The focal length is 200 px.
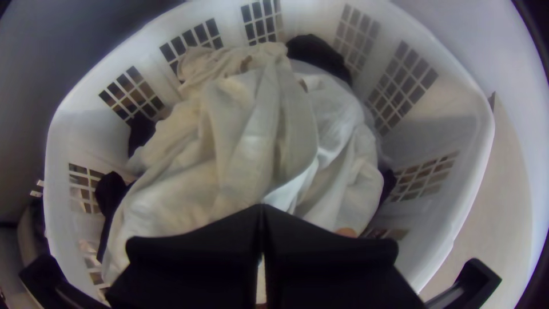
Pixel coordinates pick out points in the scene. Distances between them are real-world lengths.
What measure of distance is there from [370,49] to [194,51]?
297 mm

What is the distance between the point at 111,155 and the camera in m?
0.273

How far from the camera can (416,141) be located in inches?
10.11

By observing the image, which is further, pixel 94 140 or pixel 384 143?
pixel 384 143

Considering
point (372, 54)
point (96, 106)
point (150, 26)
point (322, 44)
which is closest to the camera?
point (150, 26)

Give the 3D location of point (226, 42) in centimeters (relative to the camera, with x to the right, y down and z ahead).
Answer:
(-5.9, -20.4, 29.9)

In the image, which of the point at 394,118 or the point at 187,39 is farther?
the point at 394,118

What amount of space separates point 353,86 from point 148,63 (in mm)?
389

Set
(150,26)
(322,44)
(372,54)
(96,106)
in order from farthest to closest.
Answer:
1. (322,44)
2. (372,54)
3. (96,106)
4. (150,26)

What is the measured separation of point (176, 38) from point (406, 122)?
1.339 feet

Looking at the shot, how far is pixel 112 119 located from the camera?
269 mm

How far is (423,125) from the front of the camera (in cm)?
23.7

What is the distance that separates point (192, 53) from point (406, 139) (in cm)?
39.0

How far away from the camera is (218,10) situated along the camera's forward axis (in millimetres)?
241

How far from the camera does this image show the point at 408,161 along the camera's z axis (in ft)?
0.878

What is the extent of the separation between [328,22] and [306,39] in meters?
0.060

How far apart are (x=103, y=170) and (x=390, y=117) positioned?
1.742 ft

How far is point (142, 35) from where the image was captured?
0.207 metres

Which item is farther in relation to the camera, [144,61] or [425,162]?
[144,61]

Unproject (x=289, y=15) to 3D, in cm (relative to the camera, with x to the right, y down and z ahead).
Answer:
(5.6, -27.6, 30.6)

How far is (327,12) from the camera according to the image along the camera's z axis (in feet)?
0.926

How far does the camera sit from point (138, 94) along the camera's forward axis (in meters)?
0.278

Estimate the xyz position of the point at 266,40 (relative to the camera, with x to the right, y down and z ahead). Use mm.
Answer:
(12, -230, 338)
